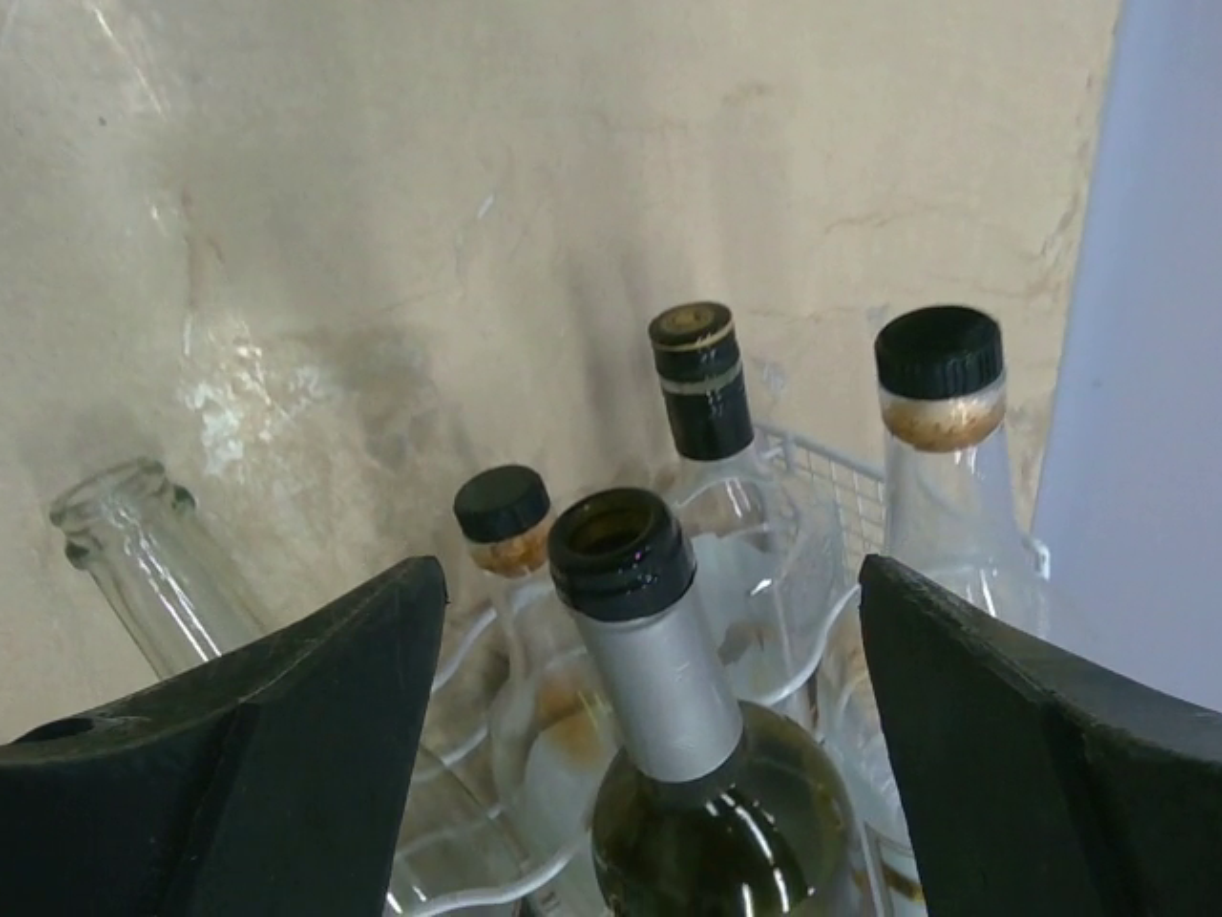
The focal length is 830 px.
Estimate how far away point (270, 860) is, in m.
0.080
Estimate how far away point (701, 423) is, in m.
0.286
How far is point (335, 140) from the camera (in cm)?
24.1
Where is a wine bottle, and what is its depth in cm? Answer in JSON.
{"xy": [722, 822], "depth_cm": 20.5}
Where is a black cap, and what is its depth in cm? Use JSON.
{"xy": [936, 348], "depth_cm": 18.7}
